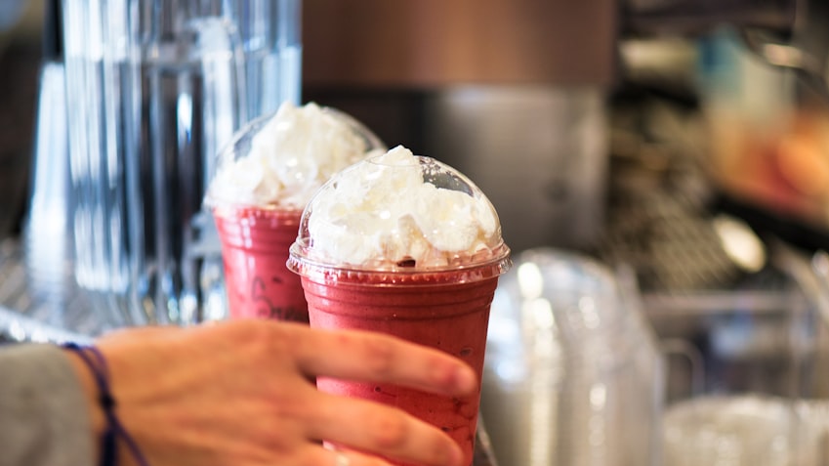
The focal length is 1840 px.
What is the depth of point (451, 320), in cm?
83.9
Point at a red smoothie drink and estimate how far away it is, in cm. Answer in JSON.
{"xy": [405, 282], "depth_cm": 82.3}
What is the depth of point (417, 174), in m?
0.852
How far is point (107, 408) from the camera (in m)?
0.706
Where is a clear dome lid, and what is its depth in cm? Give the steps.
Position in the image: (399, 221)
Endpoints: (300, 225), (497, 221)
Size in the image = √((497 - 300)² + (225 - 221)²) = 197 px
True size ≈ 9.0 cm
Distance = focal length × true size / size in the image = 1840 × 9.0 / 197 = 84.1 cm
